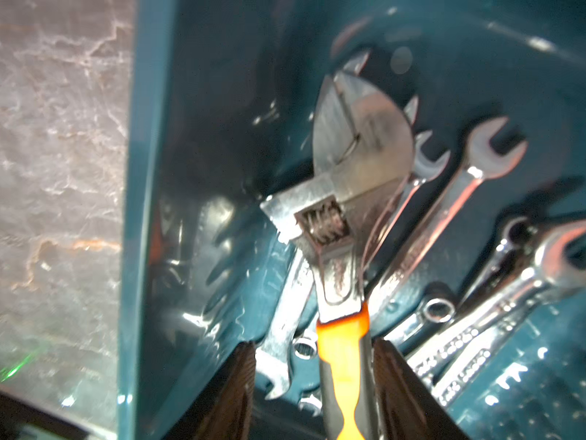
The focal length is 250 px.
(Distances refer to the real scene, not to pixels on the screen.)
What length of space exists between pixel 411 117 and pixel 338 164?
30 millimetres

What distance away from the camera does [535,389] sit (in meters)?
0.100

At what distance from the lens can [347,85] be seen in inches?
3.31

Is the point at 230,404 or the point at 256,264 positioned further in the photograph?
the point at 256,264

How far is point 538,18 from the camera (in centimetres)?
6.7

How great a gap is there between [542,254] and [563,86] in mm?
55

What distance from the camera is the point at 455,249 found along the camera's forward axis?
0.100 meters

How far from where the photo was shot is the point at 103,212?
0.139 metres

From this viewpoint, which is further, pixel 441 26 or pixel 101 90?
pixel 101 90

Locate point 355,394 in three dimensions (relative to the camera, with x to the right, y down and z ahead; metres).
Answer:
(0.024, 0.061, 0.092)

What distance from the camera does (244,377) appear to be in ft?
0.280

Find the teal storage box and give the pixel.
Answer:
(207,114)

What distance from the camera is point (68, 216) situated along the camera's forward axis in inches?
5.73

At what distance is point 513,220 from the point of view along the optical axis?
88 mm

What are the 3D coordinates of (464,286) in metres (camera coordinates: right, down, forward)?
(0.077, 0.028, 0.105)

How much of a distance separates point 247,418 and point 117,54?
14.2 cm

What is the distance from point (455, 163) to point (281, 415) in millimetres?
166

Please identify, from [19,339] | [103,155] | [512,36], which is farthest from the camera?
[19,339]
